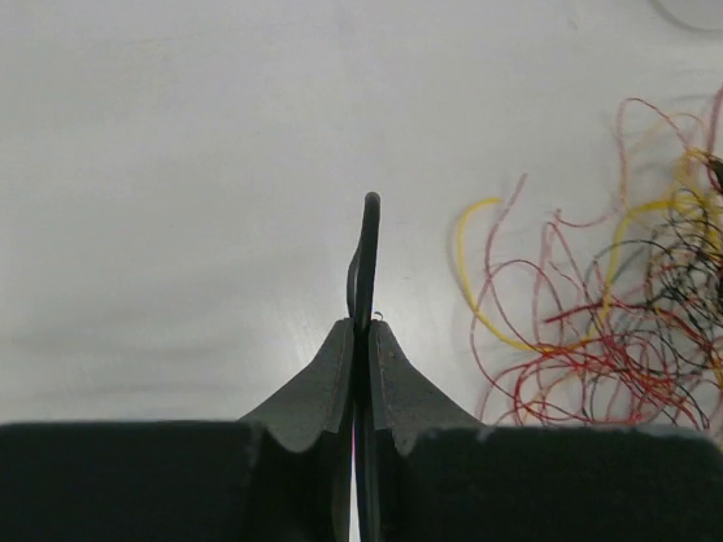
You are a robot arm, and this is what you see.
Tell me if point (623, 65) is nearer to the camera than 10 in. True or false?
Answer: False.
how much behind point (544, 332) is point (673, 96)
Answer: Approximately 3.3 in.
Determine whether point (482, 402) or point (697, 450) is closer to the camera.
Answer: Point (697, 450).
